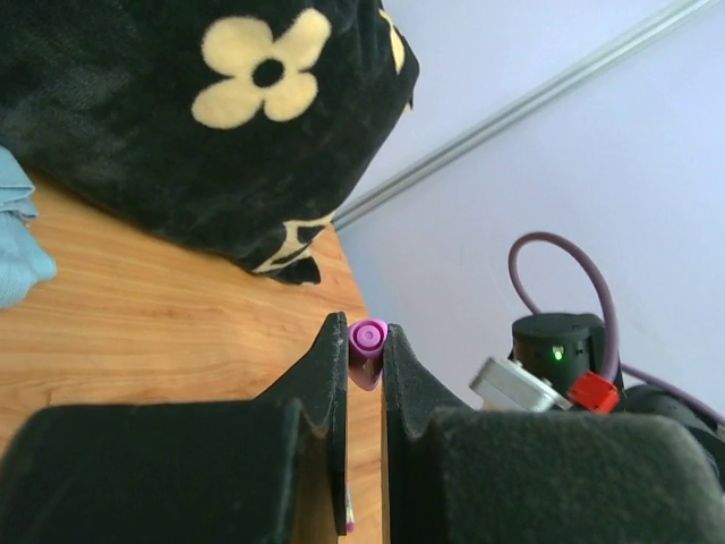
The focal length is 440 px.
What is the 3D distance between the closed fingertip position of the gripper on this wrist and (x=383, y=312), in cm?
75.1

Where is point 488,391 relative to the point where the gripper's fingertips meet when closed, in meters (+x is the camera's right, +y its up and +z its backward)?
(0.067, -0.046, -0.096)

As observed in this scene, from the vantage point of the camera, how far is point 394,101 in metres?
0.478

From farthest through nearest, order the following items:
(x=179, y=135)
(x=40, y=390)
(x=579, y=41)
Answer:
1. (x=579, y=41)
2. (x=179, y=135)
3. (x=40, y=390)

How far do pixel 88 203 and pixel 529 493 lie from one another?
430 millimetres

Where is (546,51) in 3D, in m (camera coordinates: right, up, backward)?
(0.323, 0.410, -0.800)

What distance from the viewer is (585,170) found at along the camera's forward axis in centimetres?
78.7

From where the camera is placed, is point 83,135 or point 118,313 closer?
point 83,135

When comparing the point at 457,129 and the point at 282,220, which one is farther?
the point at 457,129

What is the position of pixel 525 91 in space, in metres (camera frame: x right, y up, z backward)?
(0.293, 0.348, -0.829)

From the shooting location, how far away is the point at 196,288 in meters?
0.444

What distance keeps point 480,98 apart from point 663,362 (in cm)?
55.8

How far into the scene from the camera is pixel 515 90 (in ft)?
2.719

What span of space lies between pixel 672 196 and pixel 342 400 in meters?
0.826

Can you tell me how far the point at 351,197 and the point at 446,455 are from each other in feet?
2.964

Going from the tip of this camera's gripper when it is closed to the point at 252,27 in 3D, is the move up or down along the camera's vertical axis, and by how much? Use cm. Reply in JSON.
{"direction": "up", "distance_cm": 17.4}

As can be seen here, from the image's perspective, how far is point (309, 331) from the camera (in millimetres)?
607

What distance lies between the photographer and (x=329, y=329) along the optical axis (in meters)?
0.134

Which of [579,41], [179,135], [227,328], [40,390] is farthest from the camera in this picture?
[579,41]

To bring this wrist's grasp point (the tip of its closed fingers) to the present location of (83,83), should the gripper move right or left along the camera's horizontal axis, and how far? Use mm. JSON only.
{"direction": "left", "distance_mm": 160}

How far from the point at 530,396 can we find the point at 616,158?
0.693 meters

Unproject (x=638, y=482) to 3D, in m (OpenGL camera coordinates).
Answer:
(0.019, -0.015, -0.031)

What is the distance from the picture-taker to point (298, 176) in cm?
41.6

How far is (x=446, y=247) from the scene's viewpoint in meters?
0.869

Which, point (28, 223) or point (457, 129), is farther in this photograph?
point (457, 129)

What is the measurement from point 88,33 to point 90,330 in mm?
196

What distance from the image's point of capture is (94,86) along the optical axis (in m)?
0.251
